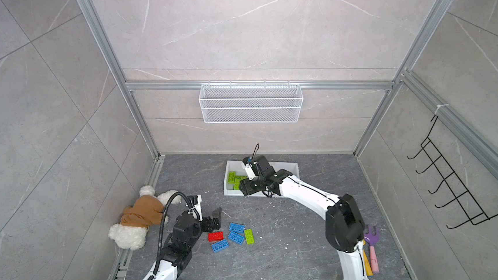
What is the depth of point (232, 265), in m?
0.84
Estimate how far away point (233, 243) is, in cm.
89.3
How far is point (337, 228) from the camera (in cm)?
52.2
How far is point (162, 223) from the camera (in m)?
0.58
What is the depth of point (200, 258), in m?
0.86
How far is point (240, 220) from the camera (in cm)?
96.4
